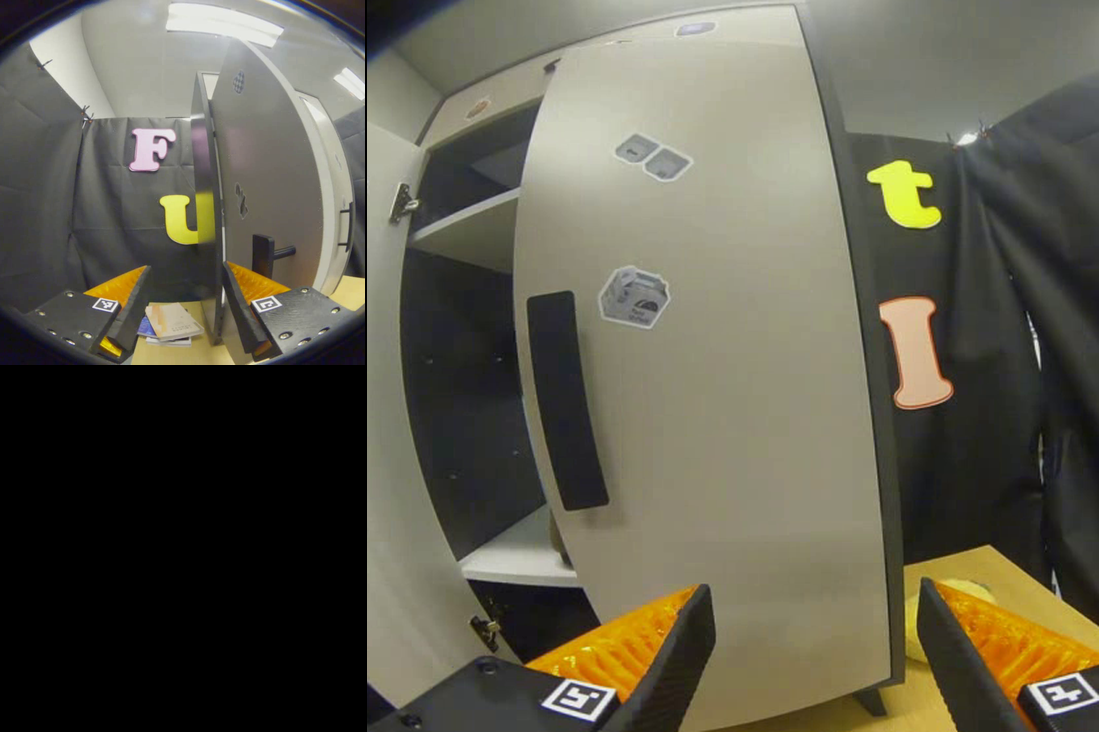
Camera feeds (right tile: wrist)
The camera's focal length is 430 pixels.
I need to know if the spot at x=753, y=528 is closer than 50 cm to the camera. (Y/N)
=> Y
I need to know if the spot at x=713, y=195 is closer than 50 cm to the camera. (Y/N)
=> Y
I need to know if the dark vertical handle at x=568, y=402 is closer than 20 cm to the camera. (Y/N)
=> N
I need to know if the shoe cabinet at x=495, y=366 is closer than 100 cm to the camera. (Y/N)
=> Y
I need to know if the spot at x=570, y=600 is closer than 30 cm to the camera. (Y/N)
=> N
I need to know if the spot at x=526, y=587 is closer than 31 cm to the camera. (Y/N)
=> N
